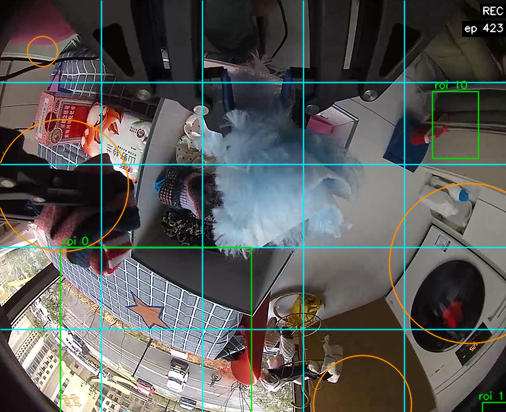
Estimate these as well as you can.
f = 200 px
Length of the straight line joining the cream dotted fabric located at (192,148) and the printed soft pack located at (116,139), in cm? ~12.0 cm
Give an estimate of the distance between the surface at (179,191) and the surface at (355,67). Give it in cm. ~20.5 cm
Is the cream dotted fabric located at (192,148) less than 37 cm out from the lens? yes
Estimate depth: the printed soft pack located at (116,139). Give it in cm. ~21.7 cm
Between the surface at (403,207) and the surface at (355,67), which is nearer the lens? the surface at (355,67)
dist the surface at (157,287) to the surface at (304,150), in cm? ~45.0 cm
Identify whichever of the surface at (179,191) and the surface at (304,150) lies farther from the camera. the surface at (179,191)
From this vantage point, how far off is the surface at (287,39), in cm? ~64.8 cm
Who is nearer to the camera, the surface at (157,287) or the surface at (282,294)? the surface at (157,287)
